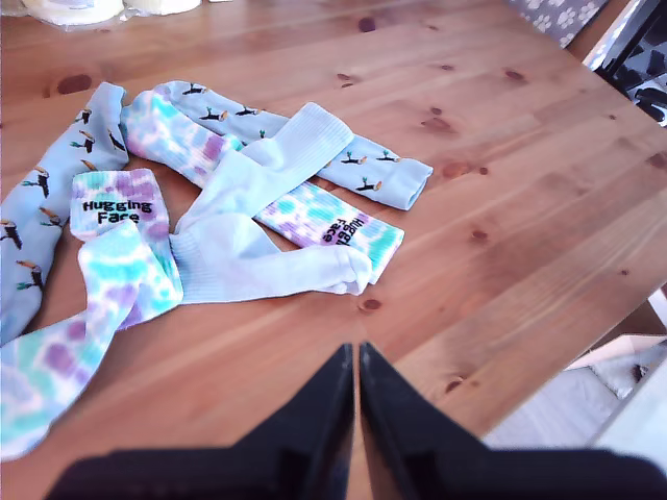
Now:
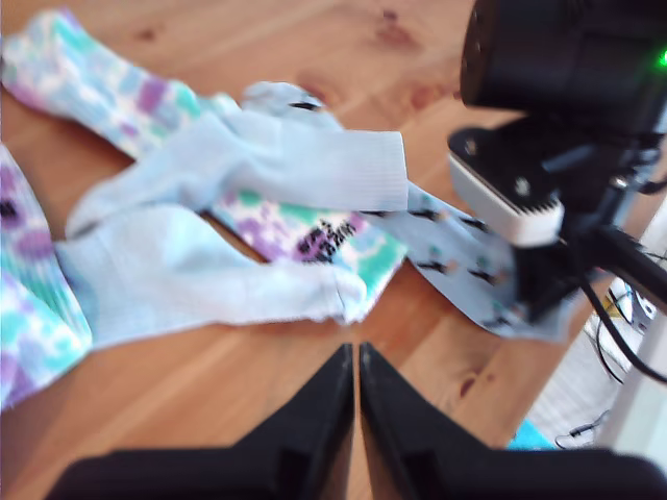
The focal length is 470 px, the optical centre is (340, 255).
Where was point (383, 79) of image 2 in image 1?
[421, 154]
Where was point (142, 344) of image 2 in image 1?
[213, 307]
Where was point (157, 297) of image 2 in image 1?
[228, 274]
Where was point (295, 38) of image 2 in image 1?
[358, 122]
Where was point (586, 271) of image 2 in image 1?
moved
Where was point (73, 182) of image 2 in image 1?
[189, 201]
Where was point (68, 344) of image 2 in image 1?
[168, 294]
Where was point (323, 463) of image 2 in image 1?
on the gripper
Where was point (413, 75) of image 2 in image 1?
[447, 153]
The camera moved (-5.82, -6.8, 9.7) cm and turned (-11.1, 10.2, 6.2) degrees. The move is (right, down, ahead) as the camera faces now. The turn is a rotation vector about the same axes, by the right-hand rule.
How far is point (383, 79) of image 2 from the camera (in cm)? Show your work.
Match in image 1: (421, 154)
Lens distortion: small
Without the rotation = (421, 154) rotated by (11.1, -10.2, -6.2) degrees = (322, 51)
Parallax in x = 322 - 383 = -61 px
Pixels from centre = 322 - 340 = -18 px
Depth = (focal length * move right - pixels from centre * move ahead) / parallax = (470 * (-5.82) - (-18) * 9.7) / (-61) = (-2735.4 - (-174.6)) / (-61) = -2560.8 / (-61) = 42.0 cm
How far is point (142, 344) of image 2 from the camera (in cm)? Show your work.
Match in image 1: (213, 307)
Lens distortion: small
Without the rotation = (213, 307) rotated by (11.1, -10.2, -6.2) degrees = (120, 235)
Parallax in y = 235 - 344 = -109 px
Pixels from centre = 235 - 255 = -20 px
Depth = (focal length * move down - pixels from centre * move ahead) / parallax = (470 * (-6.8) - (-20) * 9.7) / (-109) = (-3196 - (-194)) / (-109) = -3002 / (-109) = 27.5 cm
